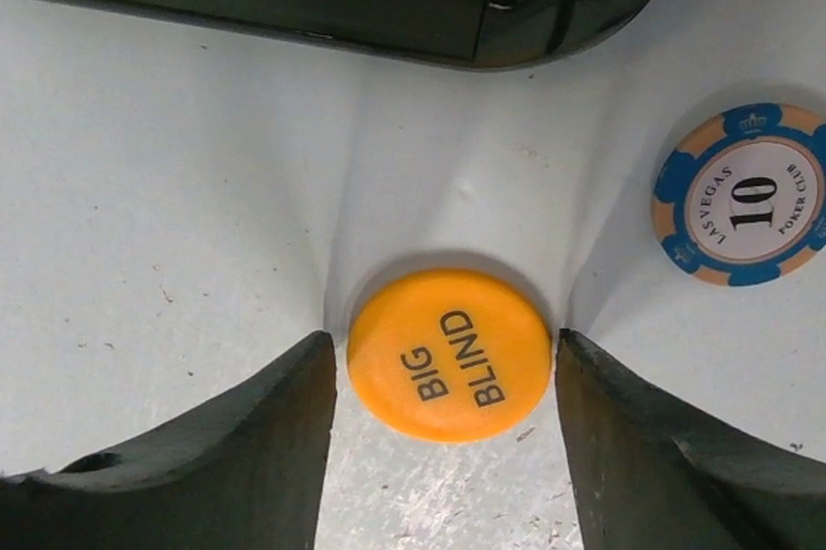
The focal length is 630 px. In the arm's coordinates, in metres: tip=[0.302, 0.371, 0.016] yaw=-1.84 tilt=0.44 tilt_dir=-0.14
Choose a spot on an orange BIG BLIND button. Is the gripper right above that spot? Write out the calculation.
Orange BIG BLIND button: at (448, 345)
Where the gripper would land: (444, 343)
Offset right in the picture ~ 0.001 m
Offset up in the picture ~ 0.001 m
Picture right, in the arm's axes = (cos(yaw), sin(yaw)) = (cos(-1.84), sin(-1.84)) = (-0.266, -0.964)
Picture up, in the arm's axes = (-sin(yaw), cos(yaw)) = (0.964, -0.266)
Move = offset right * picture right + offset up * picture up = 0.001 * (-0.266, -0.964) + 0.001 * (0.964, -0.266) = (0.001, -0.001) m
New position = tip + move = (0.302, 0.371) + (0.001, -0.001) = (0.303, 0.370) m
Distance to move = sqrt(0.001**2 + (-0.001)**2) = 0.001 m
Lined up (within 0.02 m)? 0.001 < 0.02, so yes
